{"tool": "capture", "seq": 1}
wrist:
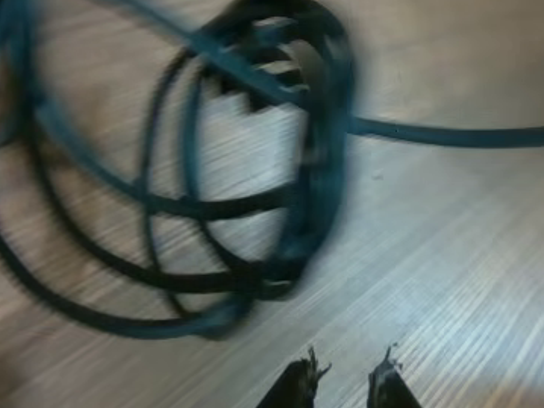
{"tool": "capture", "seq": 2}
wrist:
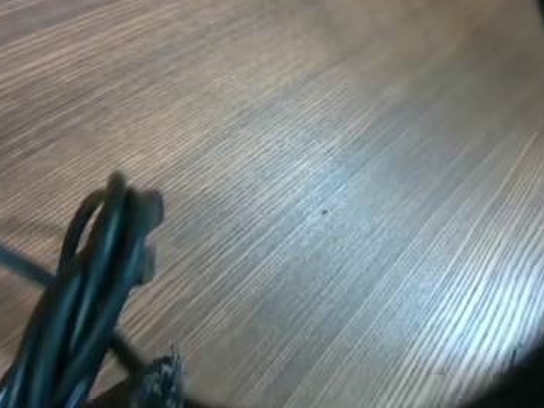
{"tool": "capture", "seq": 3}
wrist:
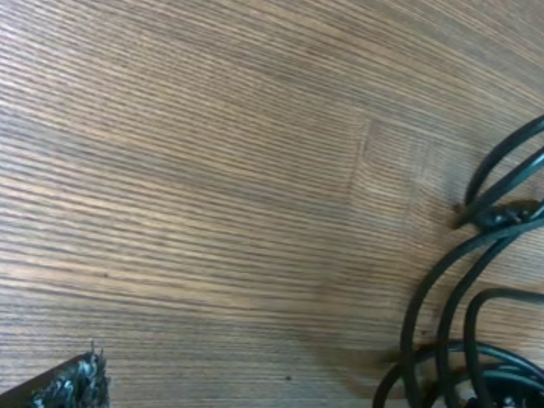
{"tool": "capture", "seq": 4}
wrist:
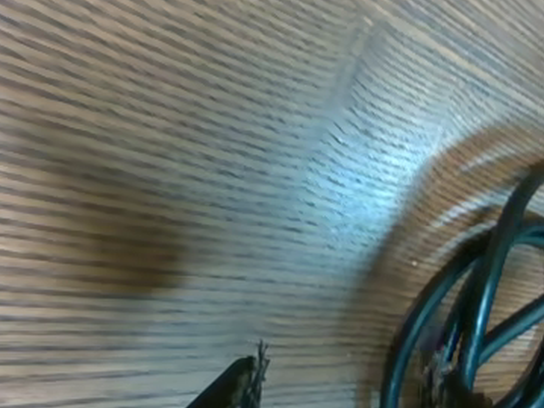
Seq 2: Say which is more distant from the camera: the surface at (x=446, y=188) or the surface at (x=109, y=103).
Looks like the surface at (x=446, y=188).
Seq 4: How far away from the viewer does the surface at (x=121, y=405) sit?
About 10.9 cm from the camera.
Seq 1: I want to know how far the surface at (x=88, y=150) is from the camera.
22.0 cm, roughly.
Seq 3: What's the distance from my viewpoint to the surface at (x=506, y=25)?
25.0 cm from the camera.
